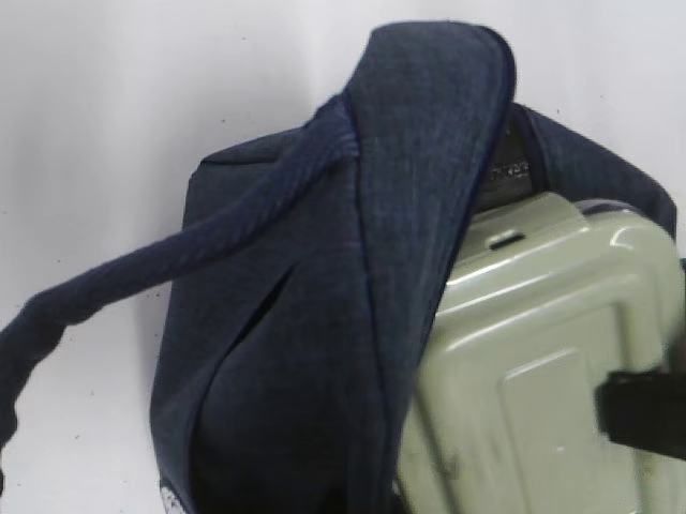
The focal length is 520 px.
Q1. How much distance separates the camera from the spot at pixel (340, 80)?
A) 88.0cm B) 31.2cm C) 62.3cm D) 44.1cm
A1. B

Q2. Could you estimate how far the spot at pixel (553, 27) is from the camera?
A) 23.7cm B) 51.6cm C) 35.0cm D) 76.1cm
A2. C

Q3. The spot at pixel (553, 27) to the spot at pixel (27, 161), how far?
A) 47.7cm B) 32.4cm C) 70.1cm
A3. B

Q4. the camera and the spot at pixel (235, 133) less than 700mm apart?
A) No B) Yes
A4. B

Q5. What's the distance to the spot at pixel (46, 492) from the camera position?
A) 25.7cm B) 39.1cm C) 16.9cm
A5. A

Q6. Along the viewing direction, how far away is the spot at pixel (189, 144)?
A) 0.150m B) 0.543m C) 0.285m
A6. C

